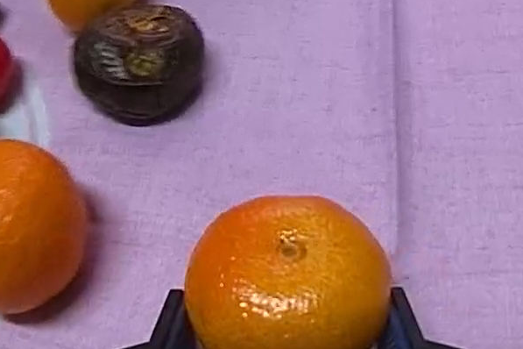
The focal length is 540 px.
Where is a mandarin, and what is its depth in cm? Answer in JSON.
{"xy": [289, 293], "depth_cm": 9.8}
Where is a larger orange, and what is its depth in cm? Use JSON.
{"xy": [6, 224], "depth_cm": 11.1}
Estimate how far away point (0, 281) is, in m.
0.111
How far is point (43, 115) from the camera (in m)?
0.172
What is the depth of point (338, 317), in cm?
9.7
